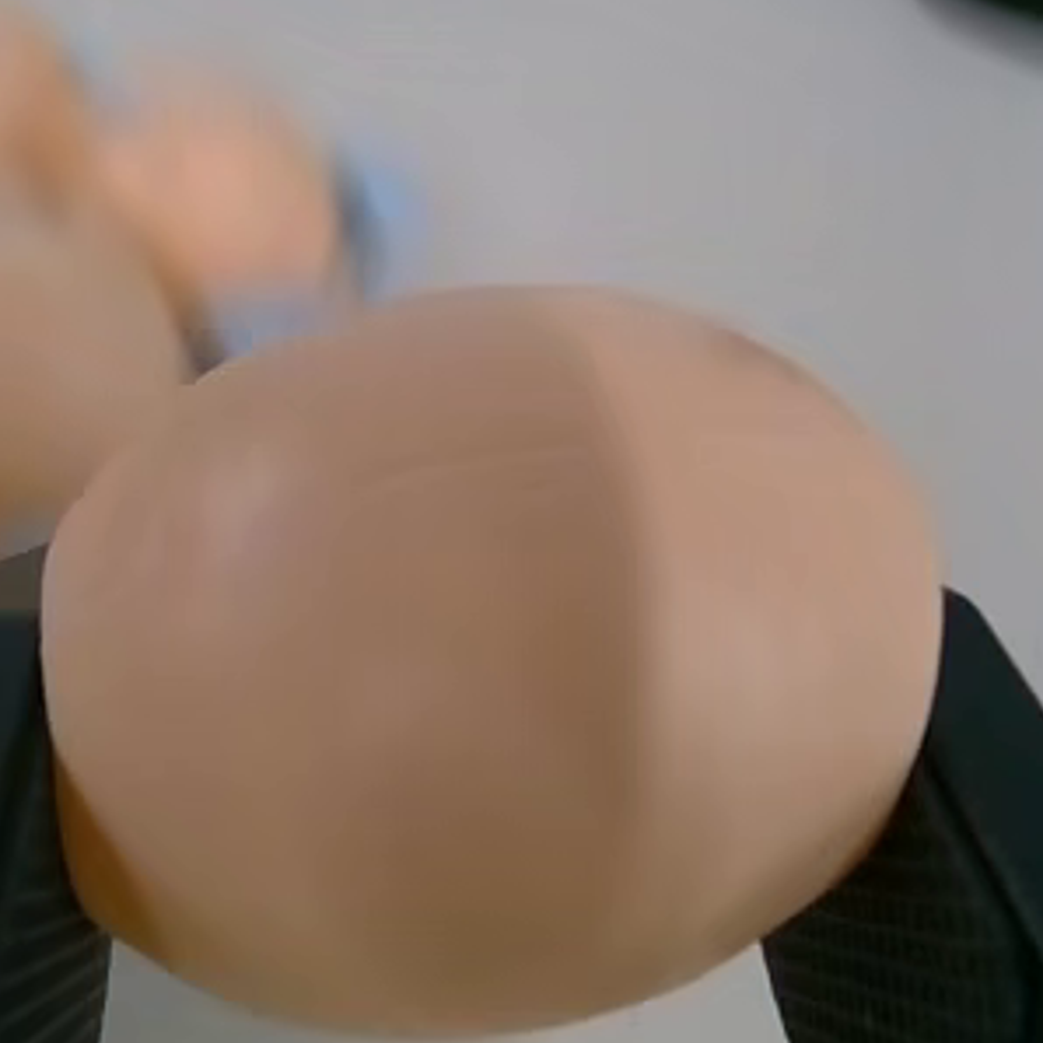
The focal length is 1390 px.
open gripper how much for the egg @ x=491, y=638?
The egg @ x=491, y=638: about 45 mm.
